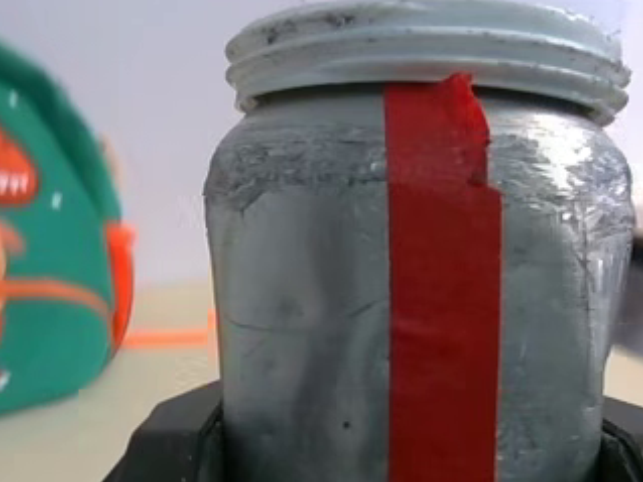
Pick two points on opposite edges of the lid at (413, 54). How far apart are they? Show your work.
True span ≈ 3.8 cm
Edge pixels: (228, 47), (621, 63)
Span in the image = √((621 - 228)² + (63 - 47)²) = 393 px
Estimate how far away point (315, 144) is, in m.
0.07
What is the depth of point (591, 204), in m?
0.07
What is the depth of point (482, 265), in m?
0.07
